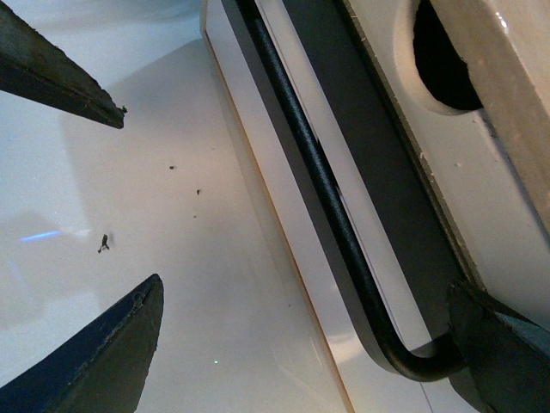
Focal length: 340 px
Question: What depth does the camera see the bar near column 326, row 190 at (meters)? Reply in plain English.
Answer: From the viewpoint of this photo, the bar near column 326, row 190 is 0.105 meters away.

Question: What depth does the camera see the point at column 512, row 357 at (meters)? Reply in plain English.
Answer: From the viewpoint of this photo, the point at column 512, row 357 is 0.077 meters away.

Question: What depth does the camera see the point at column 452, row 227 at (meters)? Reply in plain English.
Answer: From the viewpoint of this photo, the point at column 452, row 227 is 0.103 meters away.

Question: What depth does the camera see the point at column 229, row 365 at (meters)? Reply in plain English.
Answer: From the viewpoint of this photo, the point at column 229, row 365 is 0.246 meters away.

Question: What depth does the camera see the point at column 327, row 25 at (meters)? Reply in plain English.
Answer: From the viewpoint of this photo, the point at column 327, row 25 is 0.117 meters away.

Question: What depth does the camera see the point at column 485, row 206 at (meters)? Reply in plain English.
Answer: From the viewpoint of this photo, the point at column 485, row 206 is 0.091 meters away.

